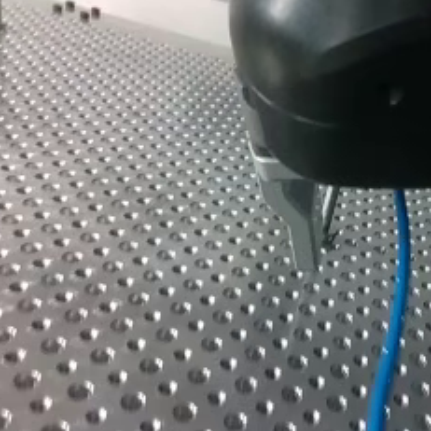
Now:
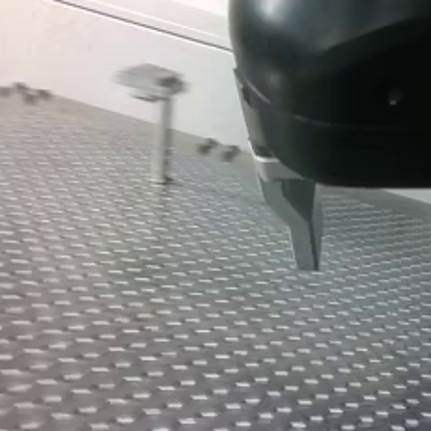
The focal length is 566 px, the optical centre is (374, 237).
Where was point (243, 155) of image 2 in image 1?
[106, 17]
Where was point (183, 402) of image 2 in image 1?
out of view
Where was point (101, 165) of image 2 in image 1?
out of view
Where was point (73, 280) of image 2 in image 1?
out of view
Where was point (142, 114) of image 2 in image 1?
out of view
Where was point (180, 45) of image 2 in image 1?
out of view
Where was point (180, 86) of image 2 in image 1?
out of view
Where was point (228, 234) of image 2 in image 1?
[58, 72]
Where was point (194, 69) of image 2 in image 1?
out of view
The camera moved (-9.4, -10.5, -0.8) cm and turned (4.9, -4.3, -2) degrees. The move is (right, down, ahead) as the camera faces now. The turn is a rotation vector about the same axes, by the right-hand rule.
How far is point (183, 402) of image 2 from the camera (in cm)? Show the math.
Match in image 1: out of view, so can't triangulate
Depth by eye ≈ 33.5 cm
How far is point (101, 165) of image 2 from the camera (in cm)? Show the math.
Match in image 1: out of view, so can't triangulate
Depth by eye ≈ 59.1 cm
